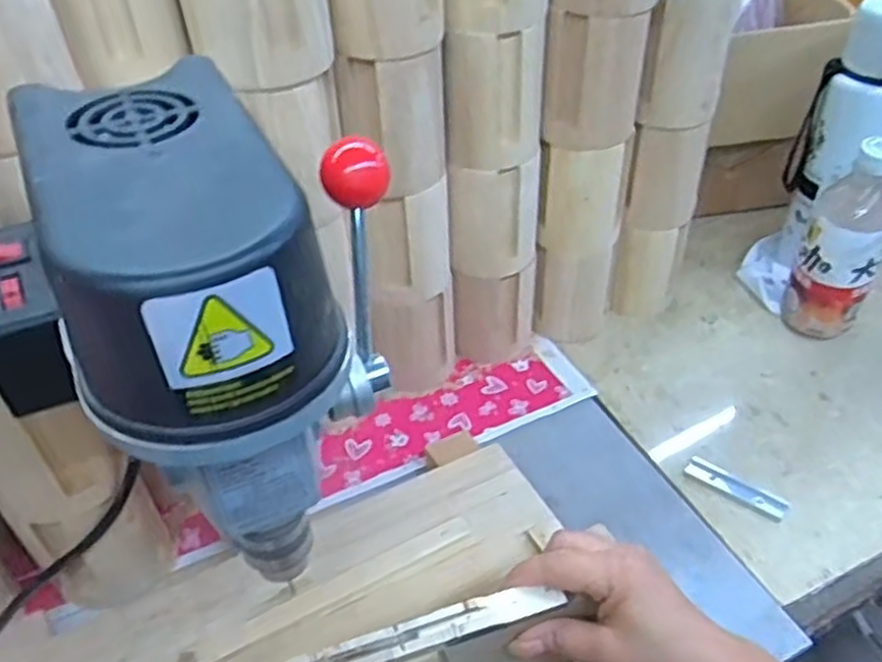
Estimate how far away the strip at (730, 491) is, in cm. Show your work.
Edge pixels: (686, 463), (786, 515)
Physical span ≈ 8.8 cm
Span in pixels = sqrt((786 - 686)^2 + (515 - 463)^2) = 113 px
Focal length ≈ 770 px
Distance from the camera = focal length * physical span / span in pixels = 770 * 8.8 / 113 = 60.0 cm
